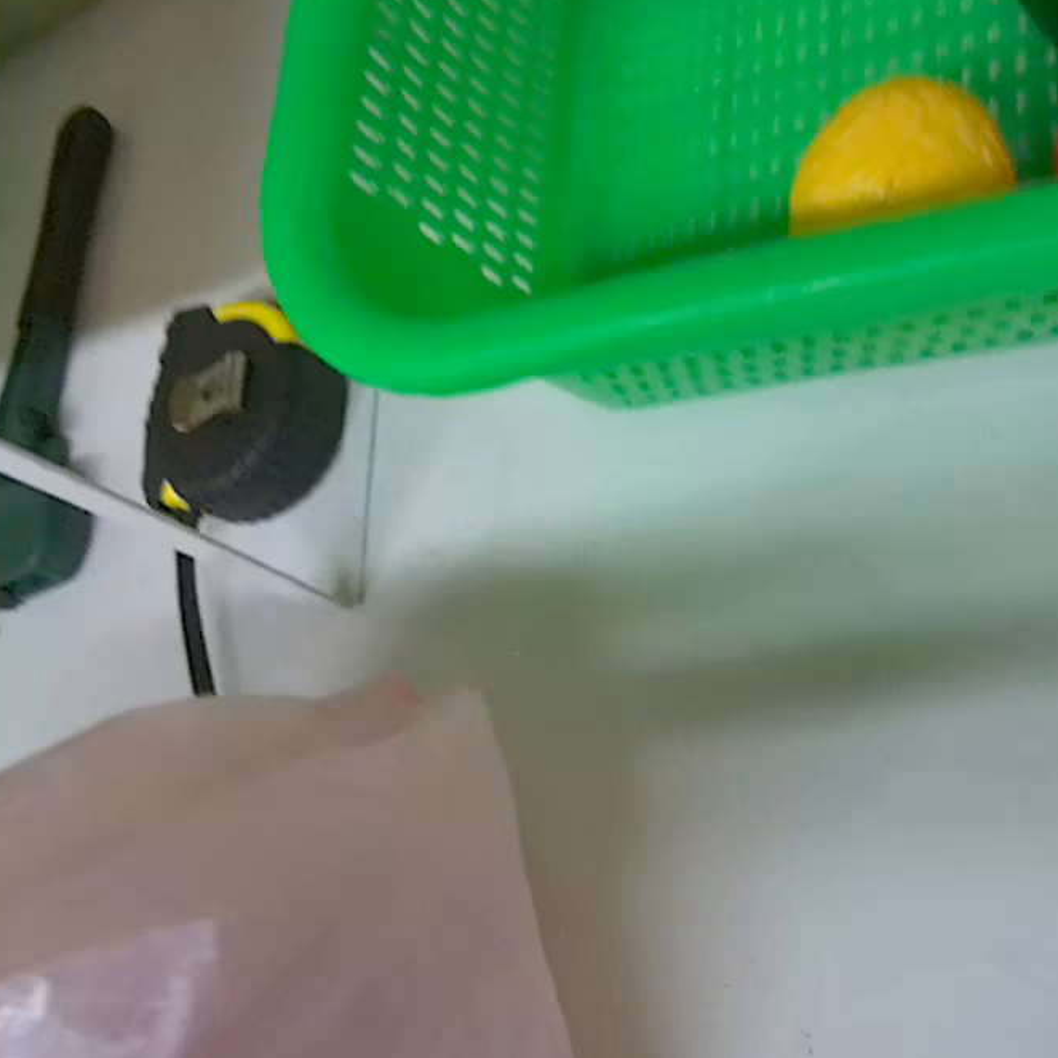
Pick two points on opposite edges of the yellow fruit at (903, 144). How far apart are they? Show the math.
Actual size ≈ 4.2 cm
Endpoints: (799, 168), (995, 125)
Apparent size = sqrt((995 - 799)^2 + (168 - 125)^2) = 201 px
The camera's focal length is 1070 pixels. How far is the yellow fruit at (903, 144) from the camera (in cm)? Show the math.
Distance from the camera = focal length * actual size / apparent size = 1070 * 4.2 / 201 = 22.4 cm
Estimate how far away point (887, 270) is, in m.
0.185
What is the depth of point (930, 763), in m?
0.250
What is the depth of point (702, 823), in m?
0.271
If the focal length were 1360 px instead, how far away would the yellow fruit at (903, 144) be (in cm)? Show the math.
Distance from the camera = focal length * actual size / apparent size = 1360 * 4.2 / 201 = 28.4 cm
